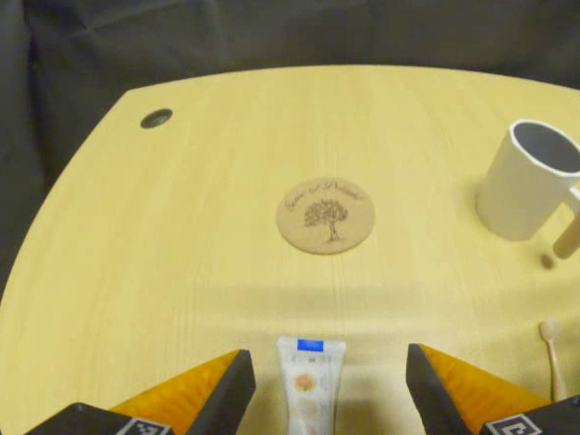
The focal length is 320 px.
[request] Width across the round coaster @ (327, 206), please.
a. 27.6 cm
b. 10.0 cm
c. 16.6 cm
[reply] b
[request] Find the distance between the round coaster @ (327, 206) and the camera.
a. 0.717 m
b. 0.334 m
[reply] b
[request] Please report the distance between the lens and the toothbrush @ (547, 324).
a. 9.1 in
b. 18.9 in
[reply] a
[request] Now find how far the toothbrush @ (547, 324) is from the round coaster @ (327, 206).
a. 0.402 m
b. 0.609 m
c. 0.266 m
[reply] c
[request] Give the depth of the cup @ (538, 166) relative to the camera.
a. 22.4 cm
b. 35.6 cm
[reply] a
